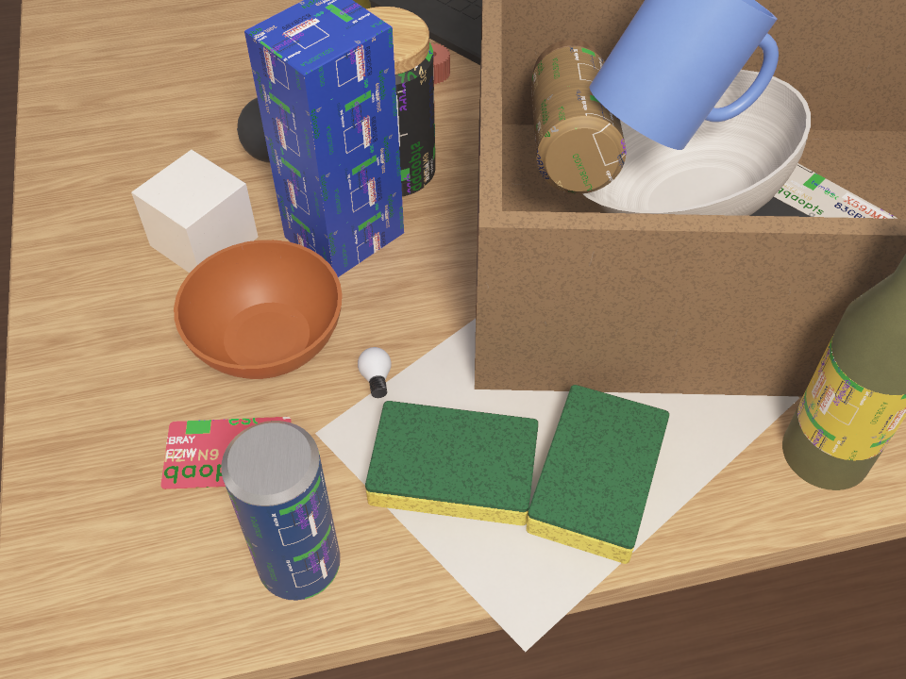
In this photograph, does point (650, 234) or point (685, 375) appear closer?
point (650, 234)

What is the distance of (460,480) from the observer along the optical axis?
65.5cm

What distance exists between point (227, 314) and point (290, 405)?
95 mm

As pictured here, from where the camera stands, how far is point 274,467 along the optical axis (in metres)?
0.54

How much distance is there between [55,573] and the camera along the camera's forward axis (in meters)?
0.64

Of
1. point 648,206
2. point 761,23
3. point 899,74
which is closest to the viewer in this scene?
point 761,23

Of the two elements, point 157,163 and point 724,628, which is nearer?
point 157,163

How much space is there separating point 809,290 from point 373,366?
11.72 inches

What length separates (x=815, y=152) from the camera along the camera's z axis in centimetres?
87.8

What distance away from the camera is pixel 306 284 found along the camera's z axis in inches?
30.14

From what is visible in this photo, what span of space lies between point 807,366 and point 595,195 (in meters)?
0.20

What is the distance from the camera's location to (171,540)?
658 mm

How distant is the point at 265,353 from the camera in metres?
0.74

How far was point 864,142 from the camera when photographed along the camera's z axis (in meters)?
0.89

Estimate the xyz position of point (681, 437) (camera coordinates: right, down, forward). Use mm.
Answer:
(161, 69, 705)

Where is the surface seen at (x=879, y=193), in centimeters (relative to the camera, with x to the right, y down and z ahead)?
(35.9, -12.3, 84.7)

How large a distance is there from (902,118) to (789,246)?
36.9 centimetres

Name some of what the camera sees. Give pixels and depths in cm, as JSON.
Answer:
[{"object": "mug", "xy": [684, 65], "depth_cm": 64.6}, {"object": "cube", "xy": [194, 210], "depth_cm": 75.4}]
